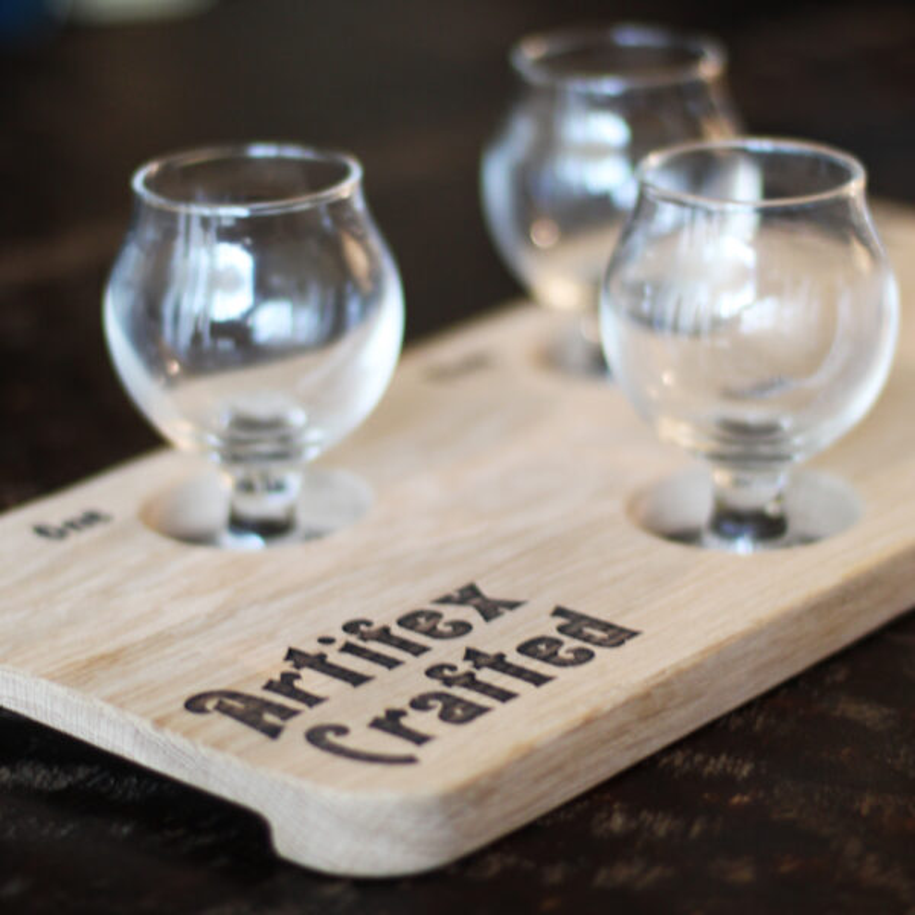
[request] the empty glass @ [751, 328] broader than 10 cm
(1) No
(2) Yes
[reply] 1
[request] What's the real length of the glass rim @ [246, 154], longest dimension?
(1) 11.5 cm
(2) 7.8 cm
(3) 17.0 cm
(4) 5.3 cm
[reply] 4
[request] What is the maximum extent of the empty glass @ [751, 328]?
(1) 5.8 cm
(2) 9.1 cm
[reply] 2
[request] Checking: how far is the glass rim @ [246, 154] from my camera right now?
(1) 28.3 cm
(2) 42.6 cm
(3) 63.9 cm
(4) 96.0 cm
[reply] 3
